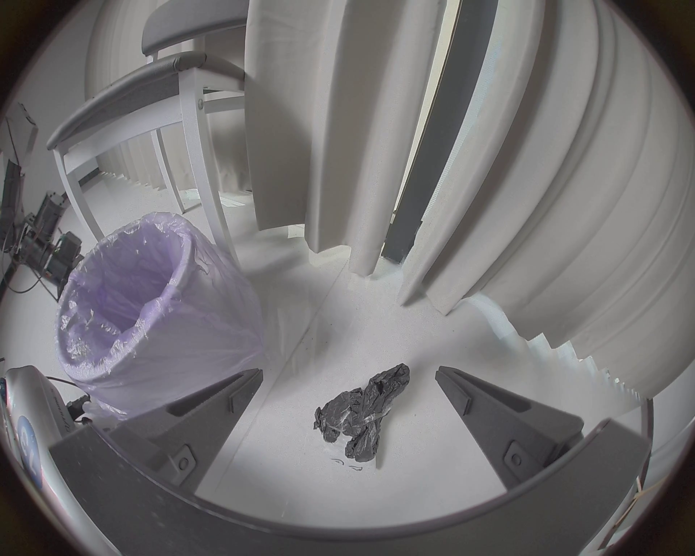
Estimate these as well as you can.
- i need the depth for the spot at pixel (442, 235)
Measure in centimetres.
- 27.3cm
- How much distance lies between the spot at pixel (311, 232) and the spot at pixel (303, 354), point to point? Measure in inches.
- 11.2in
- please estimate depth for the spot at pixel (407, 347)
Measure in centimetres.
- 38.2cm
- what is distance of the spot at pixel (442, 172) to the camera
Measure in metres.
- 0.343m
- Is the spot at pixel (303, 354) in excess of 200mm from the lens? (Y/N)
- Y
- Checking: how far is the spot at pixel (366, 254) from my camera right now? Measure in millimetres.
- 403mm
